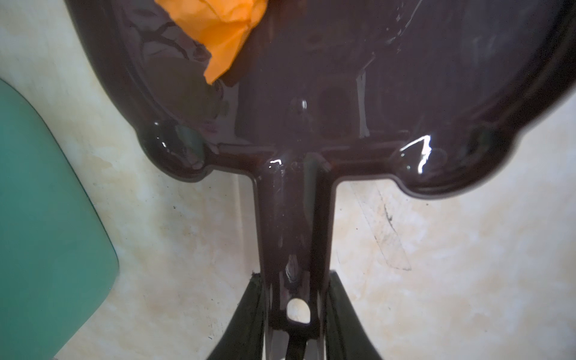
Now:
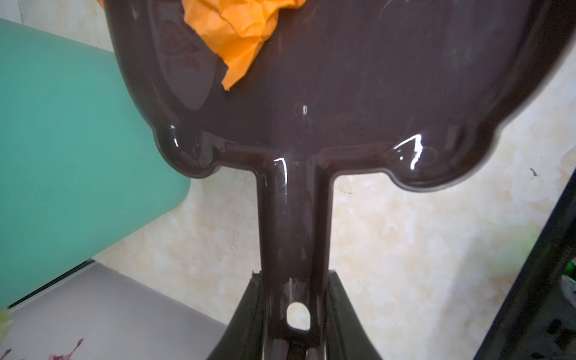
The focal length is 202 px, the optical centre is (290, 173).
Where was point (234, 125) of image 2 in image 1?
moved
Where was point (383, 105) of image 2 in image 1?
moved
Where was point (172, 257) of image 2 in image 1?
[126, 346]
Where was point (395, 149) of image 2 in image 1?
moved
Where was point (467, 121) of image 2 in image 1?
moved
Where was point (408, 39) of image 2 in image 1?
moved
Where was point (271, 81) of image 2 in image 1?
moved
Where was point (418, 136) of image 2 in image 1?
moved
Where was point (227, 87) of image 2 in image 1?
moved
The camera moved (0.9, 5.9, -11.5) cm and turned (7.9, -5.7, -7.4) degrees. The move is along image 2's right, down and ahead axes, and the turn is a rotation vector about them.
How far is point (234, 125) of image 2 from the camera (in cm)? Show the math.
Match in image 1: it moved, so can't triangulate
Depth by eye ≈ 8.8 cm
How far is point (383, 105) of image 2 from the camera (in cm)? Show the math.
Match in image 1: it moved, so can't triangulate
Depth by eye ≈ 7.9 cm
